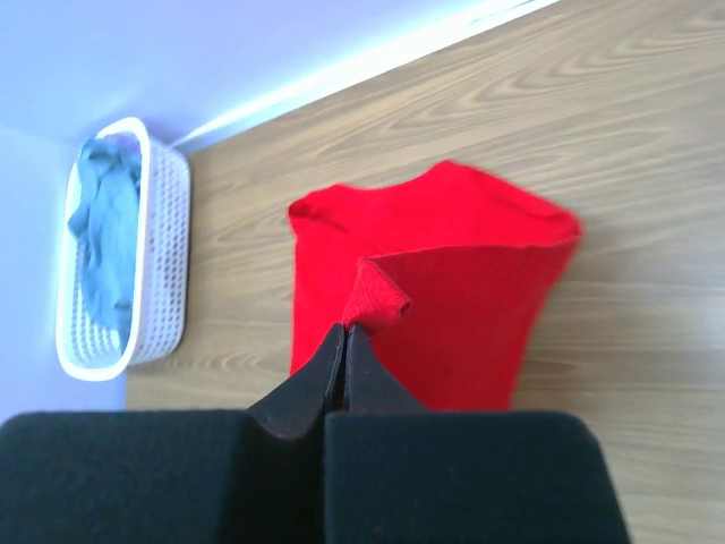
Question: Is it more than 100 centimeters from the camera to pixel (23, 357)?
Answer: no

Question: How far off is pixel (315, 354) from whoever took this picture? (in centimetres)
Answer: 11.6

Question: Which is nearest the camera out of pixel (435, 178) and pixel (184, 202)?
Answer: pixel (435, 178)

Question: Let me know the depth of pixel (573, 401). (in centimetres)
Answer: 33.4

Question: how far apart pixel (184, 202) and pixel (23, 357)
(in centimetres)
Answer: 33.5

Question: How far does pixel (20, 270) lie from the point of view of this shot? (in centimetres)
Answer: 65.7

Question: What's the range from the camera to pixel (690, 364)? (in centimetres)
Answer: 29.5

